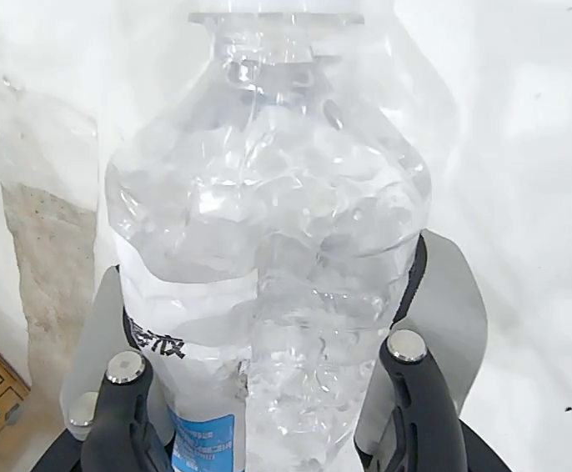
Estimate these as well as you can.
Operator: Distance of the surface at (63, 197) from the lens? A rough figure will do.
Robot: 16 cm
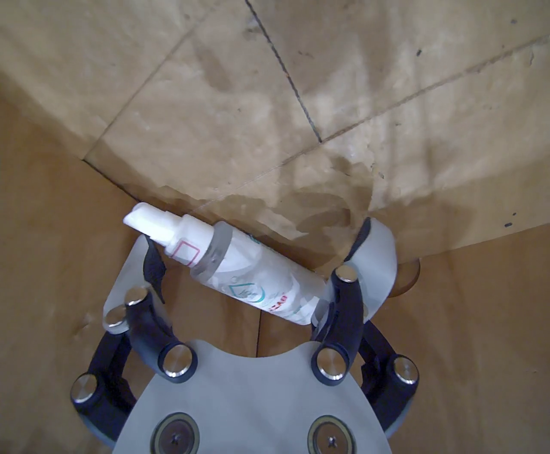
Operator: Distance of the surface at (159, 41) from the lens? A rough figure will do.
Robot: 7 cm
